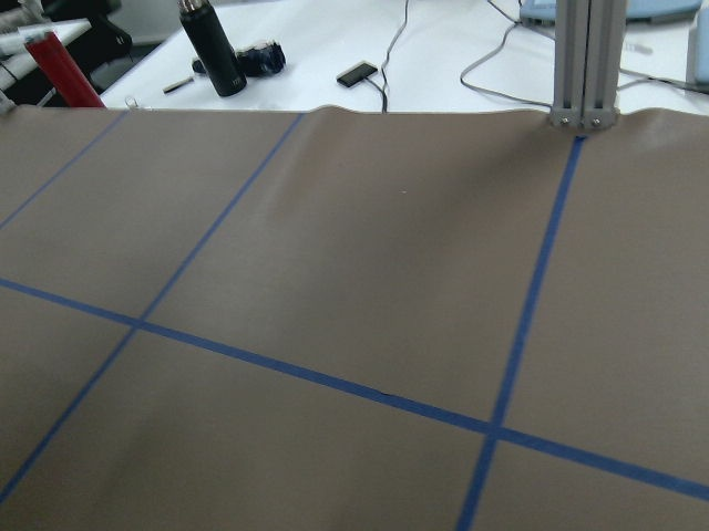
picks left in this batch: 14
Can you tell how far the dark bottle @ 212,50 is from the camera, in inches?
=> 41.0 inches.
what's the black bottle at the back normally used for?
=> holding drinks
What's the camera depth reading for the spot at pixel 293,25, in inches?
=> 50.8 inches.
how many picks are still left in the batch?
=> 14 picks
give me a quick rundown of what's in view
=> A brown surface marked with crossing blue lines fills most of the frame. Behind it is a white surface with a black bottle, cables and a few small items, plus a red cylindrical object at the left. A metal post stands at the far edge of the brown area.
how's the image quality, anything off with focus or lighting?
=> It's a bit soft and grainy, with the brown surface fairly dim and the white area behind it much brighter.
